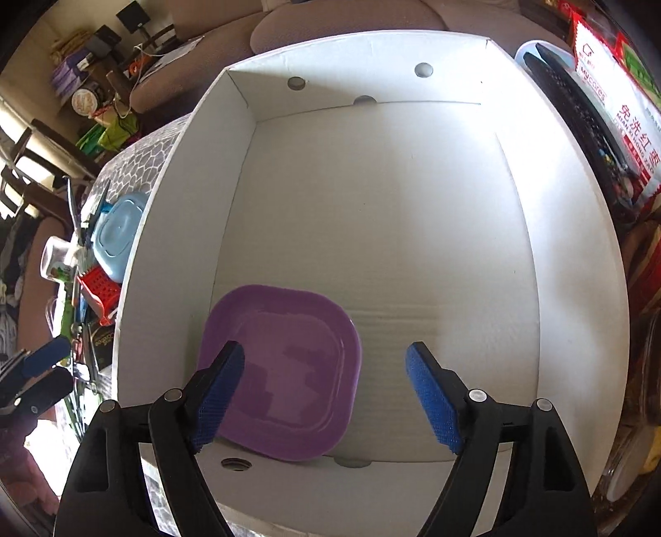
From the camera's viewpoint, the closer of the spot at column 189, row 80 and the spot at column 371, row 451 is the spot at column 371, row 451.
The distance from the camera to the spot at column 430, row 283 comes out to 7.5 in.
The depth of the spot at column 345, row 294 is 8.1 in.
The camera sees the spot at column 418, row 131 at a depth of 9.2 in.
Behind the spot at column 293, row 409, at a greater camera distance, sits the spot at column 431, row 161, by 2.3 in.
